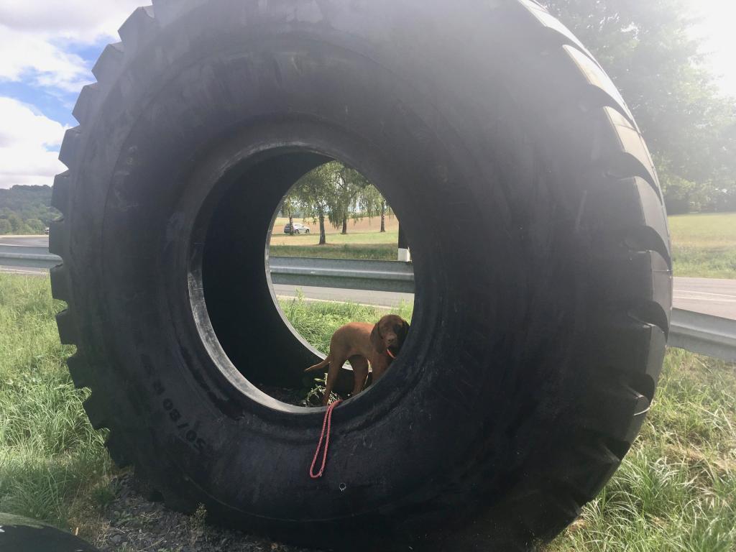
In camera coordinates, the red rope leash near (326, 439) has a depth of 2.90 m.
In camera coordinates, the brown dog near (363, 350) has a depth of 3.72 m.
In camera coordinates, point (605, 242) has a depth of 2.40 m.
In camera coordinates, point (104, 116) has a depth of 3.12 m.
